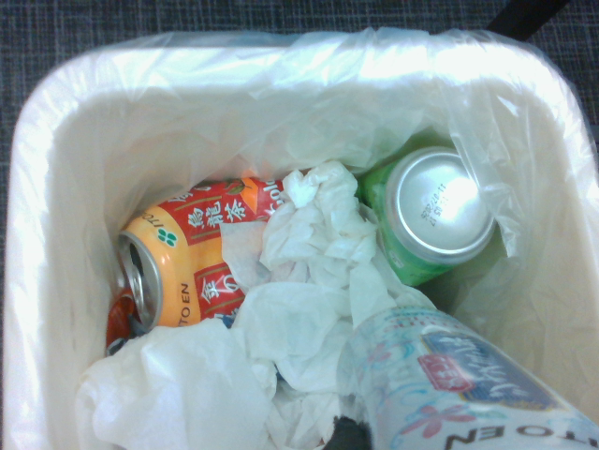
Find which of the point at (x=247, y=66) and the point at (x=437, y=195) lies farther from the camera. That would be the point at (x=437, y=195).
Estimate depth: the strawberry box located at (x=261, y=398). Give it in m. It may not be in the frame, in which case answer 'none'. none
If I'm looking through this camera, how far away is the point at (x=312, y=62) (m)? The depth is 0.226 meters.
